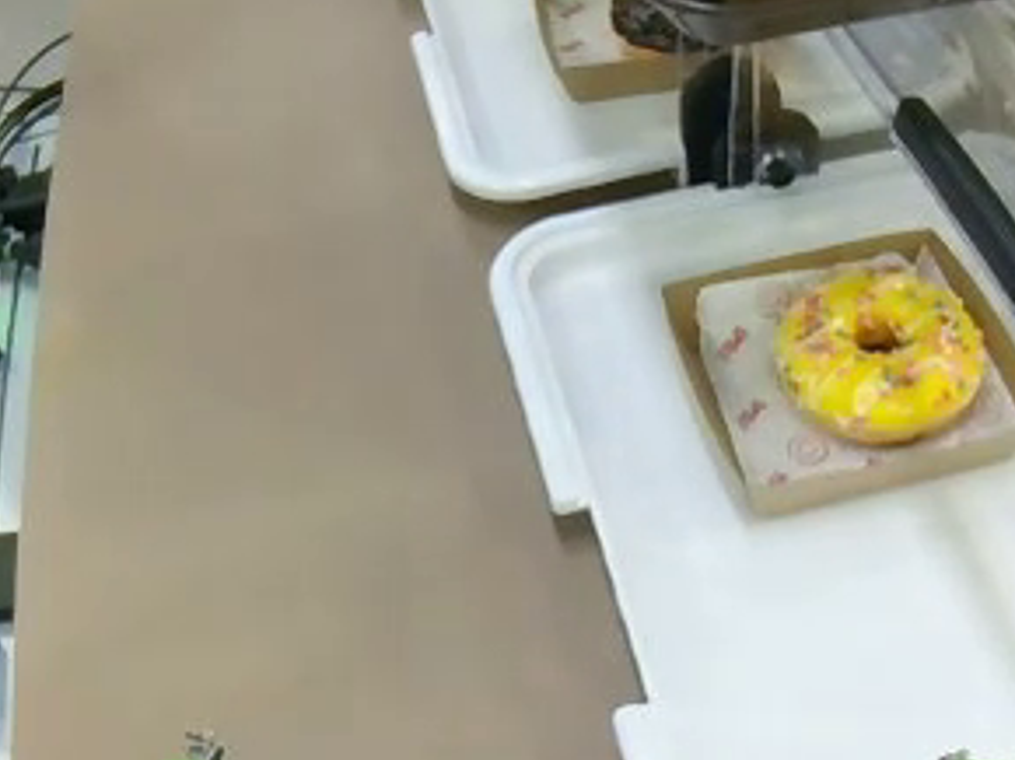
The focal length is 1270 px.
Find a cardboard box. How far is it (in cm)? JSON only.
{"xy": [929, 460], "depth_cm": 53.0}
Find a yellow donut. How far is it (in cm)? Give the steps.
Position in the image: (883, 358)
Opposite edges: (775, 357), (985, 357)
Apparent span = 985 - 775 = 210 px
Real span: about 9.6 cm
Depth = focal length * real span / apparent span = 1270 * 9.6 / 210 = 58.1 cm
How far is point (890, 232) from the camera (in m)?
0.60
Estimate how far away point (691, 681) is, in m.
0.50
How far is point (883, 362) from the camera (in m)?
0.55
